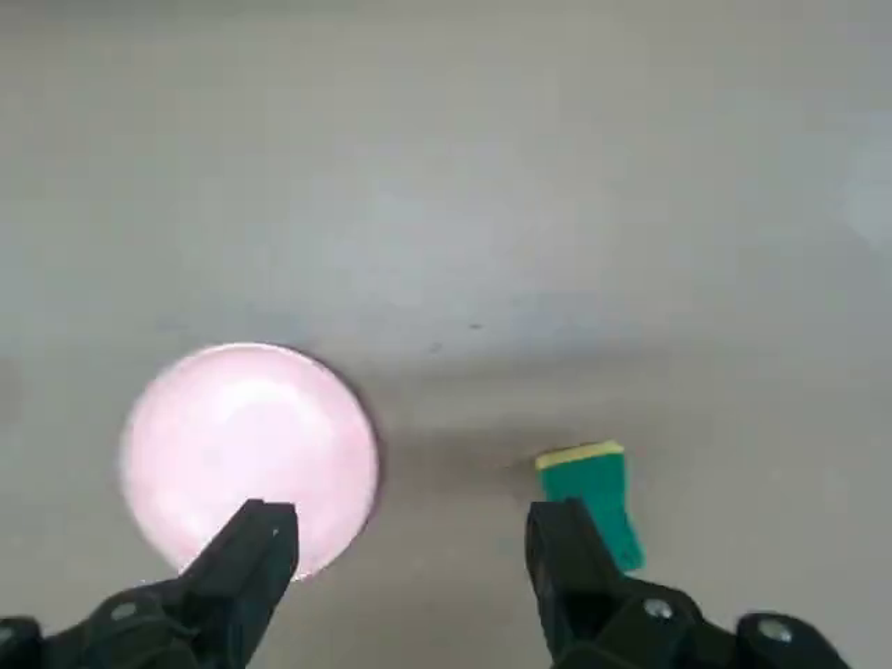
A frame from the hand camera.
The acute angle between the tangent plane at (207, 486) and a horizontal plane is 3 deg.
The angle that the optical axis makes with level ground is 87 deg.
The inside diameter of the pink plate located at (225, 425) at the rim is 19.1 centimetres.
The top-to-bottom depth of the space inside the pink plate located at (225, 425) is 1.9 centimetres.
